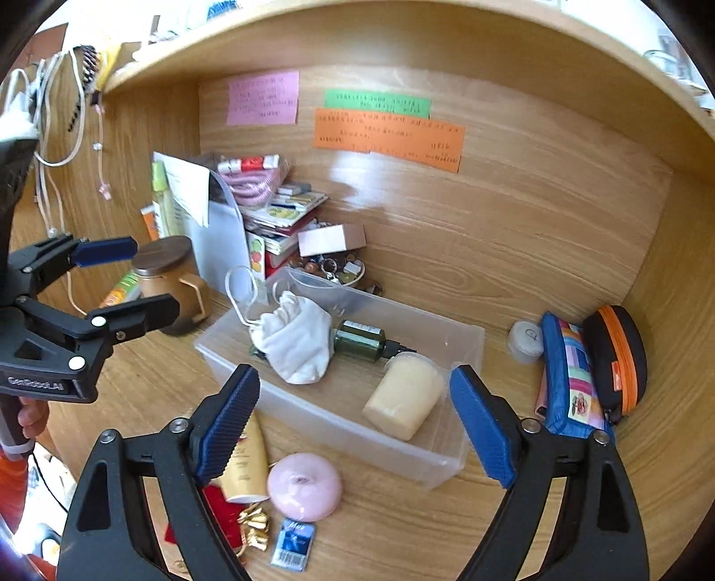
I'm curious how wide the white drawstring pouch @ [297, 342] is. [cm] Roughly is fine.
roughly 8 cm
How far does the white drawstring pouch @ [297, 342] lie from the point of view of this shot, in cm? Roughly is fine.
roughly 28 cm
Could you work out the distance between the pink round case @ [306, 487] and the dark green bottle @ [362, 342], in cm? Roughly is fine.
roughly 17 cm
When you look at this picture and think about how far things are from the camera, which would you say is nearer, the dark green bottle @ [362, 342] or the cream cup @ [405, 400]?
the cream cup
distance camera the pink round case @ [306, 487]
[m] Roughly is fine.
roughly 0.17 m
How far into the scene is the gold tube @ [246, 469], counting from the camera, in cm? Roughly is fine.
roughly 19 cm
